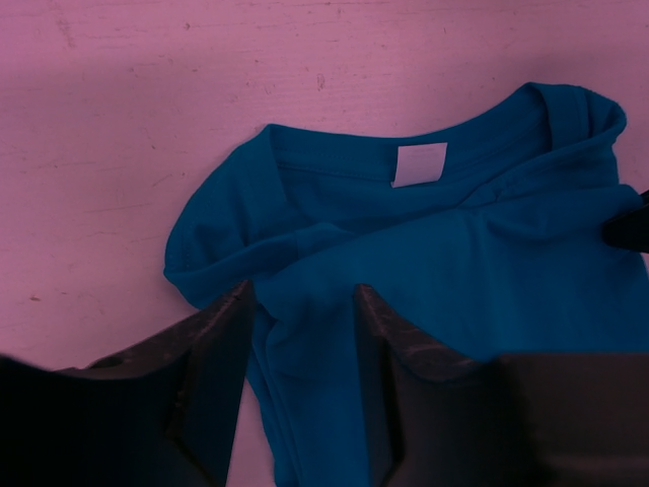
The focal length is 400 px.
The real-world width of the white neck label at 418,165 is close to 2.5 cm.
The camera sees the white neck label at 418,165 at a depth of 19.9 cm.
